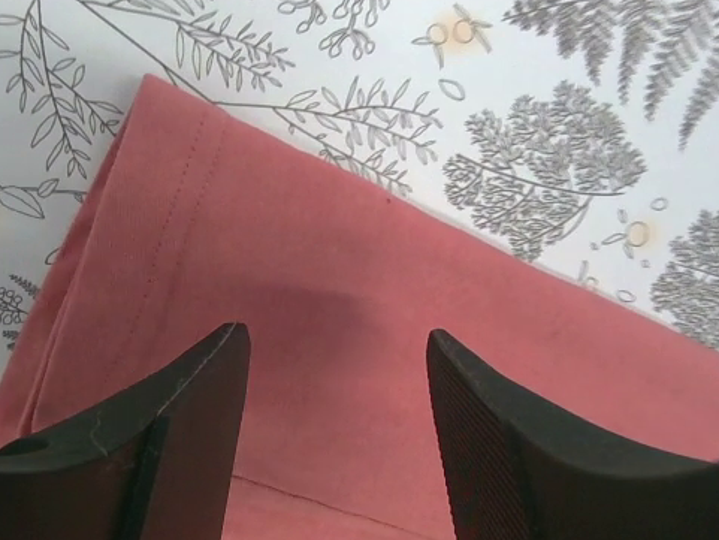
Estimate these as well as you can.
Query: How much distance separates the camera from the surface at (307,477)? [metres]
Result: 0.182 metres
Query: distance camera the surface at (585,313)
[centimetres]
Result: 20.4 centimetres
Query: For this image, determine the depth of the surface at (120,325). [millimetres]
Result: 155 millimetres
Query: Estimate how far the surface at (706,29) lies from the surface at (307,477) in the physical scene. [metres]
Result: 0.204 metres
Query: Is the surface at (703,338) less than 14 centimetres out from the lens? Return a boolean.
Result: false
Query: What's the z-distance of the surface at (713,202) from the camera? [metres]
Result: 0.220 metres
